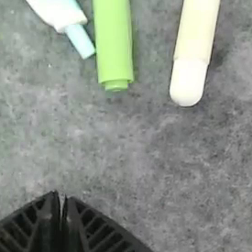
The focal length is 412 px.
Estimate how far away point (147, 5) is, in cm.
14.5
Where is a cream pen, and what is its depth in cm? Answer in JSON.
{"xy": [202, 5], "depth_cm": 14.2}
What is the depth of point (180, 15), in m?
0.147
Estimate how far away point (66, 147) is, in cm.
13.7
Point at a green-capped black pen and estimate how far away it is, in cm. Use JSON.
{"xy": [111, 14], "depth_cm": 13.1}
